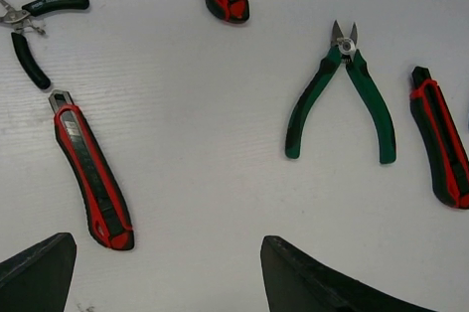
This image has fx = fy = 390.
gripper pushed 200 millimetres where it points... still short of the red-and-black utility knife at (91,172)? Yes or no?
No
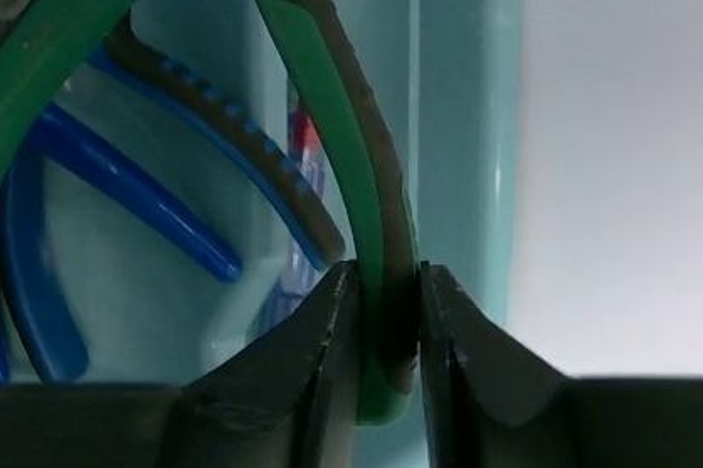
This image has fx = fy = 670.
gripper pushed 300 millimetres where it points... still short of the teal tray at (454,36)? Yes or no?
No
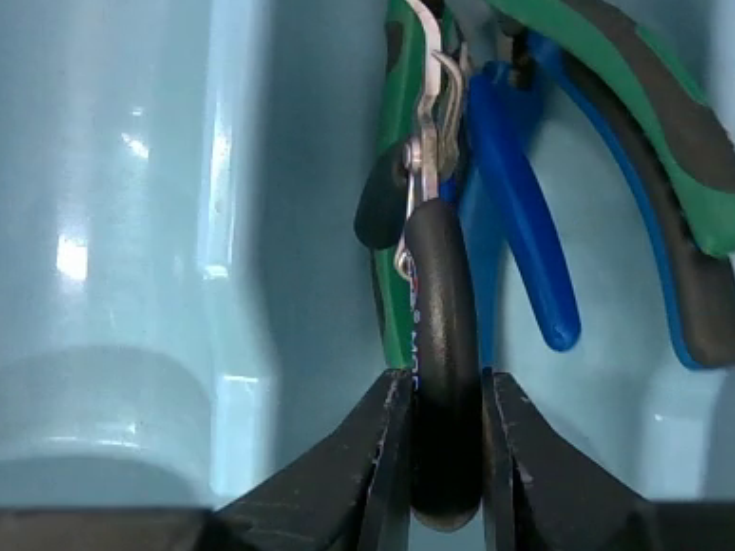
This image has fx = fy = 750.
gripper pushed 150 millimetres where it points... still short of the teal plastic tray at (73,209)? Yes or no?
No
